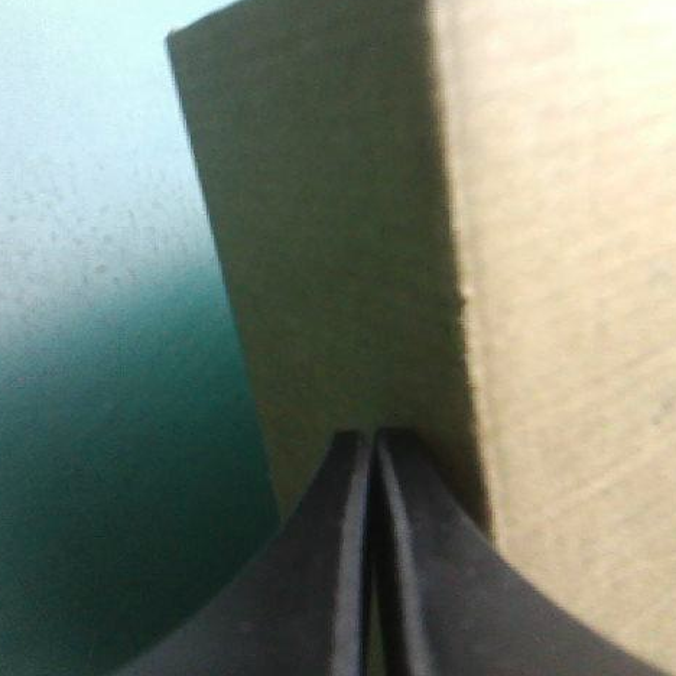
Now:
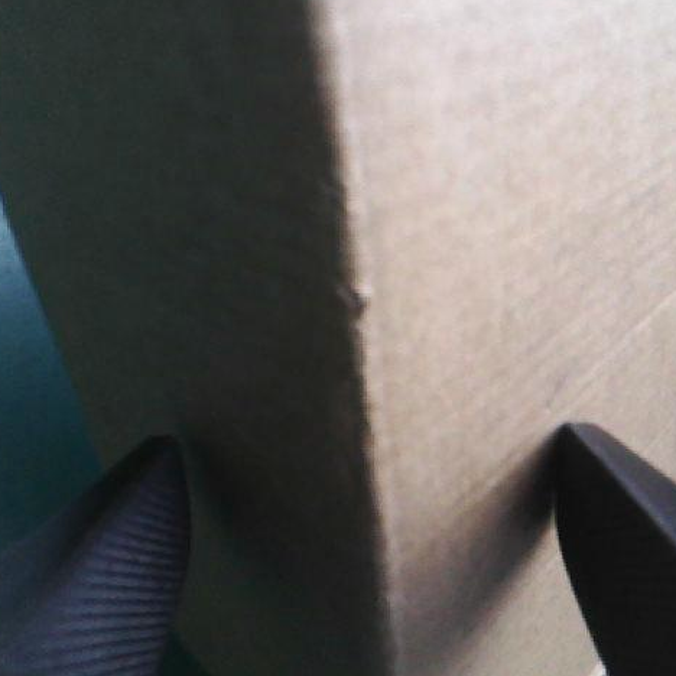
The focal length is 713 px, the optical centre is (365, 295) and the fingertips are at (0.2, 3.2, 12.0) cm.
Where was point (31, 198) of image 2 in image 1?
[243, 262]
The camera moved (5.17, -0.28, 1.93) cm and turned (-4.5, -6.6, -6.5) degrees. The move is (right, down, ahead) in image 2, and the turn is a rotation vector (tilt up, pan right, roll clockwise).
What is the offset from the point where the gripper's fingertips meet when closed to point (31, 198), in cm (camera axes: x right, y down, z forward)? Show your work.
In image 1: (243, 262)
Lens distortion: small
Corrected for the turn = (243, 262) rotated by (4.5, 6.6, 6.5) degrees = (333, 197)
Disparity in x = 333 − 31 = 302 px
Pixels from centre = 333 − 365 = -32 px
Depth = (focal length × move right − pixels from centre × move ahead) / disparity = (713 × 5.17 − (-32) × 1.93) / 302 = (3686.21 − (-61.76)) / 302 = 3747.97 / 302 = 12.4 cm
Right of the camera = (x − centre x) × depth / focal length = (31 − 365) × 12.4 / 713 = -5.8 cm
Down from the camera = (y − centre y) × depth / focal length = (198 − 295) × 12.4 / 713 = -1.7 cm
From the fingertips = (right, down, depth) − fingertips = (-5.8, -1.7, 12.4) − (0.2, 3.2, 12.0) = (-6.0, -4.9, 0.4) cm
If I closed now, would that point be between the fingertips? no
